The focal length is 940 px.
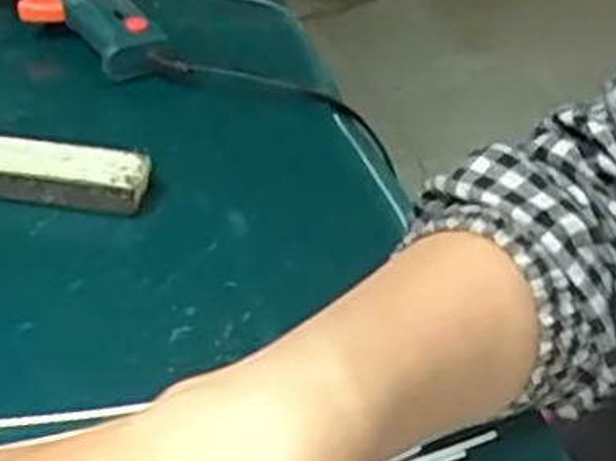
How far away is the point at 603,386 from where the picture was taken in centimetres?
32.7

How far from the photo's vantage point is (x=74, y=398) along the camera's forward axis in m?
0.338

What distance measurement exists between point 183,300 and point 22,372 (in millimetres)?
73

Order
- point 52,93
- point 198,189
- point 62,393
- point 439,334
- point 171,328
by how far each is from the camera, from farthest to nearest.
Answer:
1. point 52,93
2. point 198,189
3. point 171,328
4. point 62,393
5. point 439,334

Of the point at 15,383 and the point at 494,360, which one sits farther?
the point at 15,383

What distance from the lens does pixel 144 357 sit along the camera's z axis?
0.360 meters

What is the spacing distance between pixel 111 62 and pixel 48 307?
189 millimetres

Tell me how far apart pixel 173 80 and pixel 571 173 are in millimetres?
270

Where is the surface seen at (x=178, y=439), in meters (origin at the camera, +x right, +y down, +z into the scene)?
(-0.031, 0.050, 0.223)

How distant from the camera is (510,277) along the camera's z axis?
297 millimetres

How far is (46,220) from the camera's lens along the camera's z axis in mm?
426

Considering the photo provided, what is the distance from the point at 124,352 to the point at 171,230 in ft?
0.265

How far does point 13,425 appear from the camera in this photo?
324 millimetres

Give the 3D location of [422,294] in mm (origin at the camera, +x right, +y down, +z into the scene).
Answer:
(35, 20, 291)

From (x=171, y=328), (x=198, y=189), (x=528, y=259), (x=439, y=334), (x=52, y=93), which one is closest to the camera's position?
(x=439, y=334)

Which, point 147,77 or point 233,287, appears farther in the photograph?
point 147,77

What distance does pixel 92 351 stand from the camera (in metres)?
0.361

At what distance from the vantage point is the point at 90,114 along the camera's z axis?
0.498 meters

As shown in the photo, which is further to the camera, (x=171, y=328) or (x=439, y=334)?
(x=171, y=328)

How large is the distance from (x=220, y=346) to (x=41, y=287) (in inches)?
3.26

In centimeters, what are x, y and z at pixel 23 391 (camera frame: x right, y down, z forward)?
(-10.5, 6.0, 33.8)

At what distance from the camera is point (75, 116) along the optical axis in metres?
0.497

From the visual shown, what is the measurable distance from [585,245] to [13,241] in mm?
246
